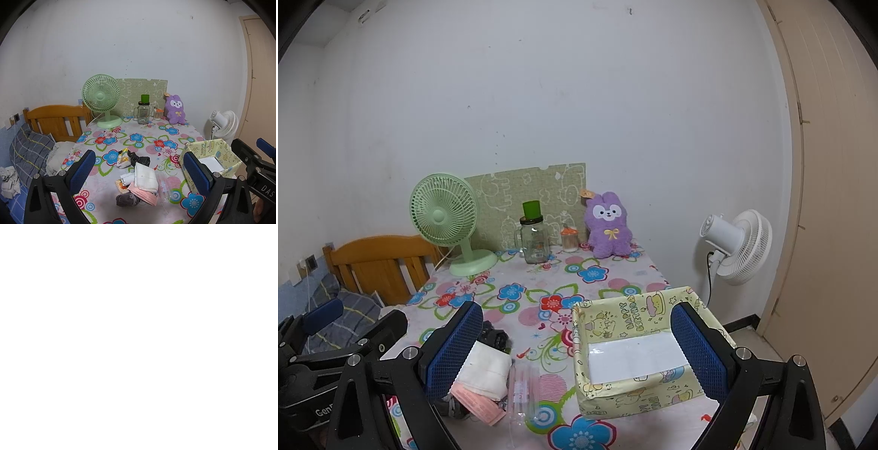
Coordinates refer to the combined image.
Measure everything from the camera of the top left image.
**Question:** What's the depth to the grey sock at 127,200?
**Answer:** 8.0 inches.

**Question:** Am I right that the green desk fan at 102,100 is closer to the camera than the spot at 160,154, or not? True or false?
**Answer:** False.

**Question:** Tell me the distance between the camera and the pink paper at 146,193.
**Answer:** 9.2 inches.

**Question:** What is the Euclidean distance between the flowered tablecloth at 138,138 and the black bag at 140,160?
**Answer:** 8.1 inches.

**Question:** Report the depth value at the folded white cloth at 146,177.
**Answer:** 10.5 inches.

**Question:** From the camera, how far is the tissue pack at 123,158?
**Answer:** 14.0 inches.

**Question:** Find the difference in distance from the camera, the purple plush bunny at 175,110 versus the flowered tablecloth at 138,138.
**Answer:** 5.6 inches.

